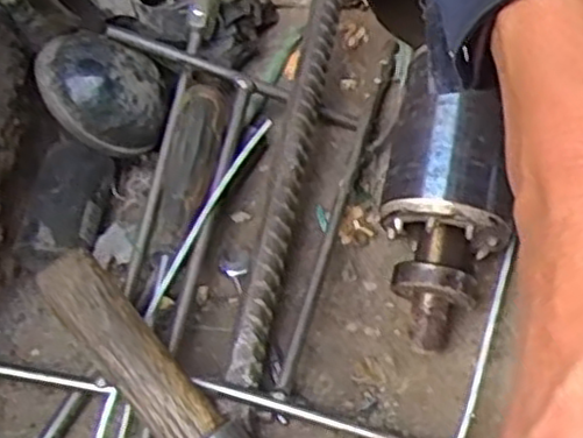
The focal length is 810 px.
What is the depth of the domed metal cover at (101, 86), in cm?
50.2
